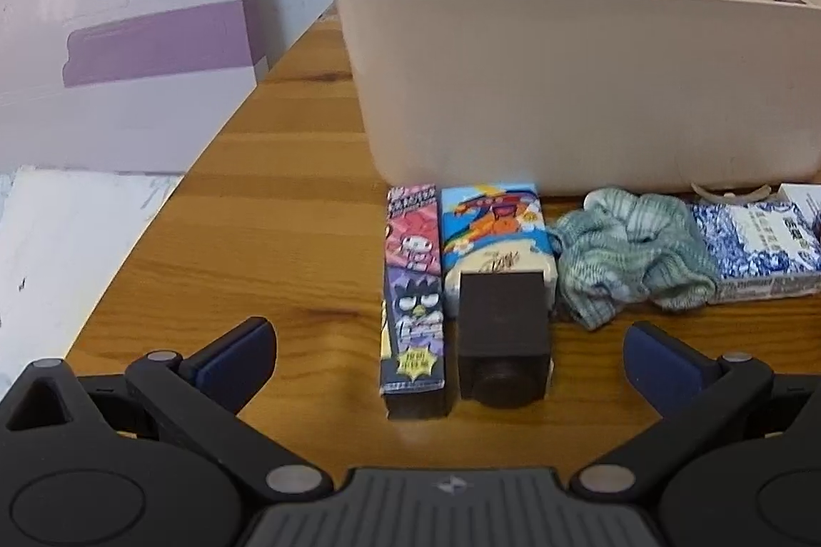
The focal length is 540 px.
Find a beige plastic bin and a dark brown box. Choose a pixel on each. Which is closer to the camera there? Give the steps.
Beige plastic bin: pixel (602, 52), depth ≈ 21.4 cm
Dark brown box: pixel (503, 338), depth ≈ 18.0 cm
Comparison: 18.0 < 21.4
Answer: dark brown box
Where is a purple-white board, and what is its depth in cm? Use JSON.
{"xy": [66, 16], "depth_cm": 64.8}
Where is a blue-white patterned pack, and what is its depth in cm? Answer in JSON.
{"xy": [759, 248], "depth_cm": 21.6}
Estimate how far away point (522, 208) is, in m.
0.247
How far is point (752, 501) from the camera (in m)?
0.050
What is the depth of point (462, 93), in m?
0.233
